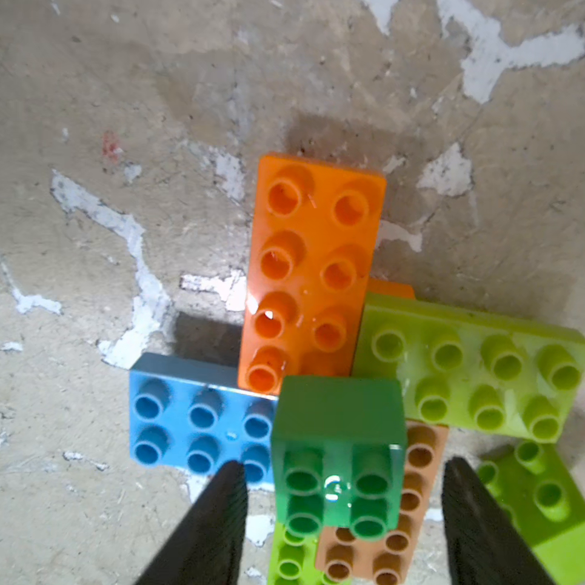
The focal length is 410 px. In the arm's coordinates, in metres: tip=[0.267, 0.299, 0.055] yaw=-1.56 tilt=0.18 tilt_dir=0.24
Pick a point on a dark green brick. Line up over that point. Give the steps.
Dark green brick: pixel (336, 454)
Spot straight below the gripper: (343, 478)
Gap right in the image ≈ -0.001 m
Gap up in the image ≈ 0.006 m
Image right, in the arm's axes = (cos(yaw), sin(yaw)) = (cos(-1.56), sin(-1.56)) = (0.011, -1.000)
Image up, in the arm's axes = (-sin(yaw), cos(yaw)) = (1.000, 0.011)
Move = gap right × image right + gap up × image up = -0.001 × (0.011, -1.000) + 0.006 × (1.000, 0.011) = (0.006, 0.001) m
New position = tip + move = (0.267, 0.299) + (0.006, 0.001) = (0.273, 0.300) m
Length of the move = √(0.006² + 0.001²) = 0.006 m
Already lined up (within 0.02 m)? 0.006 < 0.02, so yes
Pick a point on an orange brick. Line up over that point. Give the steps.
Orange brick: pixel (313, 272)
Spot straight below the gripper: (343, 478)
Gap right in the image ≈ -0.009 m
Gap up in the image ≈ 0.040 m
Image right, in the arm's axes = (cos(yaw), sin(yaw)) = (cos(-1.56), sin(-1.56)) = (0.011, -1.000)
Image up, in the arm's axes = (-sin(yaw), cos(yaw)) = (1.000, 0.011)
Move = gap right × image right + gap up × image up = -0.009 × (0.011, -1.000) + 0.040 × (1.000, 0.011) = (0.040, 0.009) m
New position = tip + move = (0.267, 0.299) + (0.040, 0.009) = (0.307, 0.308) m
Length of the move = √(0.040² + 0.009²) = 0.041 m
Already lined up (within 0.02 m)? 0.041 ≥ 0.02, so no
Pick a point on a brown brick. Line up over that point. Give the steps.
Brown brick: pixel (391, 554)
Spot straight below the gripper: (343, 478)
Gap right in the image ≈ 0.016 m
Gap up in the image ≈ -0.053 m
Image right, in the arm's axes = (cos(yaw), sin(yaw)) = (cos(-1.56), sin(-1.56)) = (0.011, -1.000)
Image up, in the arm's axes = (-sin(yaw), cos(yaw)) = (1.000, 0.011)
Move = gap right × image right + gap up × image up = 0.016 × (0.011, -1.000) + (-0.053) × (1.000, 0.011) = (-0.053, -0.017) m
New position = tip + move = (0.267, 0.299) + (-0.053, -0.017) = (0.214, 0.282) m
Length of the move = √((-0.053)² + (-0.017)²) = 0.056 m
Already lined up (within 0.02 m)? 0.056 ≥ 0.02, so no
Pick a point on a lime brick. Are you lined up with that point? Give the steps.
Lime brick: pixel (472, 372)
Spot straight below the gripper: (343, 478)
Gap right in the image ≈ 0.035 m
Gap up in the image ≈ 0.014 m
Image right, in the arm's axes = (cos(yaw), sin(yaw)) = (cos(-1.56), sin(-1.56)) = (0.011, -1.000)
Image up, in the arm's axes = (-sin(yaw), cos(yaw)) = (1.000, 0.011)
Move = gap right × image right + gap up × image up = 0.035 × (0.011, -1.000) + 0.014 × (1.000, 0.011) = (0.014, -0.035) m
New position = tip + move = (0.267, 0.299) + (0.014, -0.035) = (0.281, 0.264) m
Length of the move = √(0.014² + (-0.035)²) = 0.038 m
Lined up (within 0.02 m)? 0.038 ≥ 0.02, so no
